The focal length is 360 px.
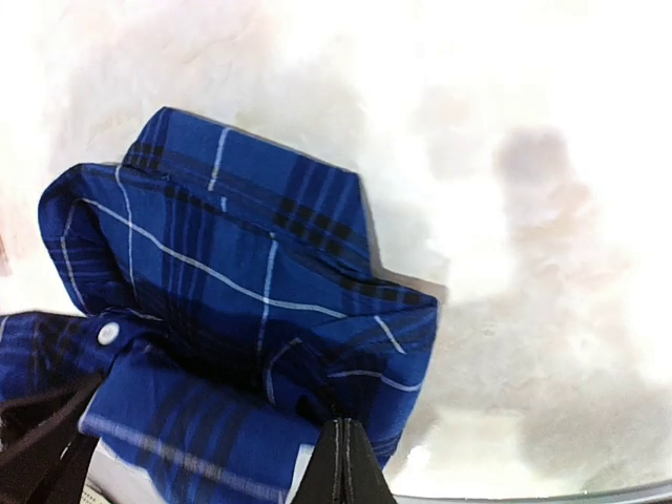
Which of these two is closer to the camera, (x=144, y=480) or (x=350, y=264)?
(x=350, y=264)

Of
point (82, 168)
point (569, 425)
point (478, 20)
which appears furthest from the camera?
point (82, 168)

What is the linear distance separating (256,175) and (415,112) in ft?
0.274

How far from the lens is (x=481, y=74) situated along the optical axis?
0.138m

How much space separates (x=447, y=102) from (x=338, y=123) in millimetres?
54

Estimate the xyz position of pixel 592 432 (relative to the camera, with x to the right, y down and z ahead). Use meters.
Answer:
(0.168, 0.119, 0.173)

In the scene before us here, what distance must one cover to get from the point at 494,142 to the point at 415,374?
122 mm

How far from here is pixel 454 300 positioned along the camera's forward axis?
0.178 meters

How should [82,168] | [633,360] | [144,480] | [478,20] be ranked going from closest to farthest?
[478,20] < [633,360] < [82,168] < [144,480]

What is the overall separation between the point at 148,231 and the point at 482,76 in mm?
218

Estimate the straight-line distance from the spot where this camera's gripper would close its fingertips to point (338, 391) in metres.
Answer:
0.103

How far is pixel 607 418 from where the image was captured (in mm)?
167

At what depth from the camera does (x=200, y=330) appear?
225mm

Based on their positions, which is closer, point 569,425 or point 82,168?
point 569,425

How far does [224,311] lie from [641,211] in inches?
9.47

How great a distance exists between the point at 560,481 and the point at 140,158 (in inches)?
14.55

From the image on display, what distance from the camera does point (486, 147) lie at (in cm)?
14.9

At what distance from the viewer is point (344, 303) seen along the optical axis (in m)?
0.180

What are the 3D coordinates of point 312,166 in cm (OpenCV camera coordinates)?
(-1.2, -4.1, 17.1)

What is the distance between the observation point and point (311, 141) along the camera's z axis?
0.175m

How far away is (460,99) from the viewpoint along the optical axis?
0.478ft

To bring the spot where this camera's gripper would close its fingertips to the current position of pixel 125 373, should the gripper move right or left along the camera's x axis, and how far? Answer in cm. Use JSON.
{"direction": "left", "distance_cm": 9.6}

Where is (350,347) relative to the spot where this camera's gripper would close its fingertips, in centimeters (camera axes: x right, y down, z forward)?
(0.5, -0.2, 9.2)

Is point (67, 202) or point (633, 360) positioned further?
point (67, 202)

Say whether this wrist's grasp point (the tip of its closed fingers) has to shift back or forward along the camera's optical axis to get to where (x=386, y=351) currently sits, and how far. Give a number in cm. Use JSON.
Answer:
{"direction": "forward", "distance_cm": 8.4}

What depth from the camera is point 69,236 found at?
0.740ft

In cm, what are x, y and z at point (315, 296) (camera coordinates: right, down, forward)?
(-1.2, 2.4, 18.6)
